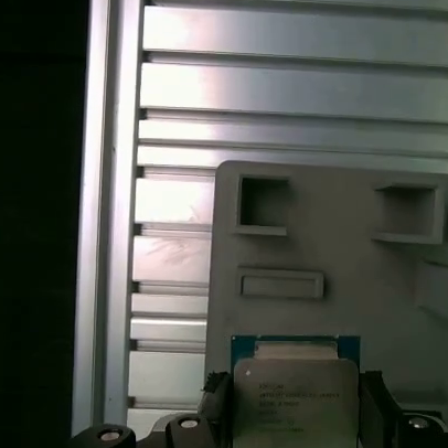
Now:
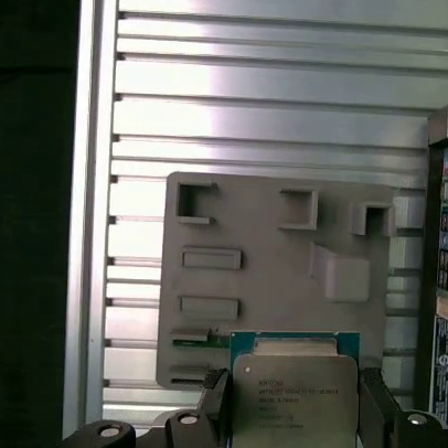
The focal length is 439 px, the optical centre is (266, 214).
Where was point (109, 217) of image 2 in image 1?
[134, 225]
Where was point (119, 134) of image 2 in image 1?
[147, 108]
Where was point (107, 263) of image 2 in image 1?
[131, 284]
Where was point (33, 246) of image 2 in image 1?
[34, 254]
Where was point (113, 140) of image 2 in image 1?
[138, 119]
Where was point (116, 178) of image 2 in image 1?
[143, 170]
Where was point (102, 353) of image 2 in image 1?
[124, 416]
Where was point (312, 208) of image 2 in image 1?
[436, 212]
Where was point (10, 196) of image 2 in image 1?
[8, 199]
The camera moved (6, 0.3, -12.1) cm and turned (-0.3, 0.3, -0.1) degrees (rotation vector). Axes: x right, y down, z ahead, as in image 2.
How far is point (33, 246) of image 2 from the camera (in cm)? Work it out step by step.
Match in image 1: (34, 254)
Lens distortion: small
Without the rotation = (34, 254) rotated by (0.3, -0.3, 0.1) degrees = (31, 251)
Parallax in y = 251 - 246 = 5 px, too small to triangulate
Depth by eye ≈ 121.2 cm
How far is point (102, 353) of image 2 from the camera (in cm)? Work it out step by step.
Match in image 1: (124, 416)
Lens distortion: small
Without the rotation = (124, 416) rotated by (0.3, -0.3, 0.1) degrees = (121, 413)
Parallax in y = 413 - 353 = 60 px
Pixels from centre = 413 - 214 = 199 px
Depth = (focal length × move down - pixels from centre × move ahead) / parallax = (439 × 0.3 - 199 × (-12.1)) / 60 = (131.7 - (-2407.9)) / 60 = 2539.6 / 60 = 42.3 cm
